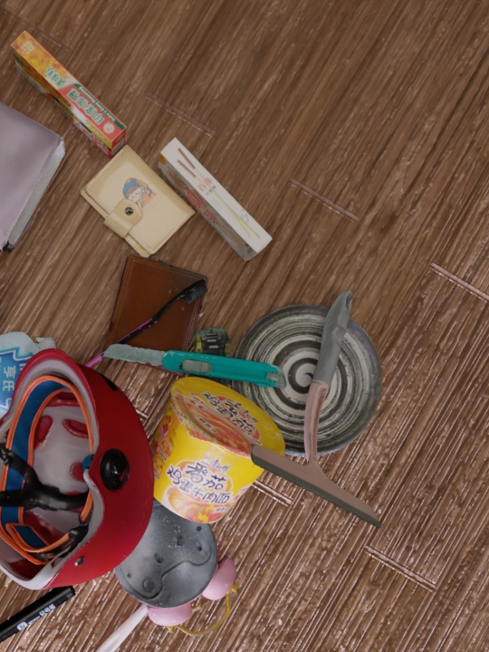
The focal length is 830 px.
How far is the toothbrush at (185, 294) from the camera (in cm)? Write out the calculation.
Edges: (85, 364), (207, 285)
Actual size across the view ≈ 16.4 cm
Size in pixels = √((207 - 85)² + (364 - 285)²) = 145 px
Distance from the camera = focal length × actual size / size in pixels = 830 × 16.4 / 145 = 93.9 cm
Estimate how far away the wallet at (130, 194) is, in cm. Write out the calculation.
Edges: (100, 169), (170, 237)
Actual size across the view ≈ 11.5 cm
Size in pixels = √((170 - 100)² + (237 - 169)²) = 98 px
Distance from the camera = focal length × actual size / size in pixels = 830 × 11.5 / 98 = 97.4 cm
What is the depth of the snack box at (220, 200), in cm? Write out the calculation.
Edges: (162, 149), (261, 252)
Actual size across the view ≈ 16.3 cm
Size in pixels = √((261 - 162)² + (252 - 149)²) = 143 px
Distance from the camera = focal length × actual size / size in pixels = 830 × 16.3 / 143 = 94.6 cm
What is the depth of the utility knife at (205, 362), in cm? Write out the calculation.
Edges: (105, 350), (285, 379)
Actual size across the view ≈ 20.6 cm
Size in pixels = √((285 - 105)² + (379 - 350)²) = 182 px
Distance from the camera = focal length × actual size / size in pixels = 830 × 20.6 / 182 = 93.9 cm
